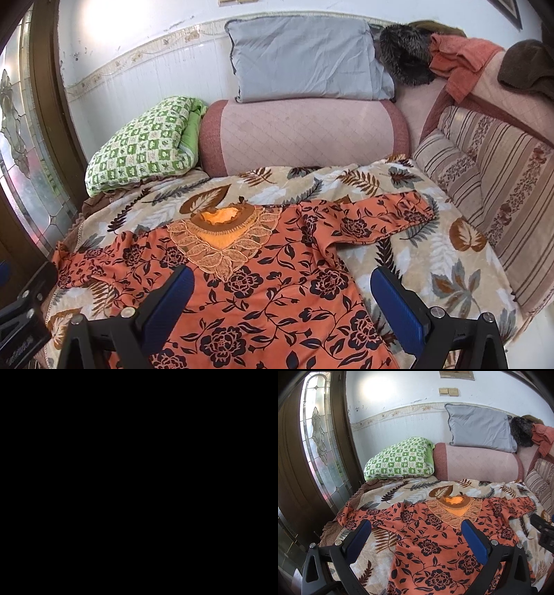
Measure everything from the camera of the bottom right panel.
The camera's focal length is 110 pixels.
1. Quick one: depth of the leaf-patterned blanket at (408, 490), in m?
0.621 metres.
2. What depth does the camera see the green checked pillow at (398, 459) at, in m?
Roughly 0.674 metres.
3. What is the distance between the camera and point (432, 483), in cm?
I'd say 66.9 centimetres.
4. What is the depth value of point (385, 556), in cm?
That's 27.8 centimetres.
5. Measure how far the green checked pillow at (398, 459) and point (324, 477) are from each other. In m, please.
Looks like 0.693 metres.
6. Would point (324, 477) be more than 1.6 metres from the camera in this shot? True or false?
False
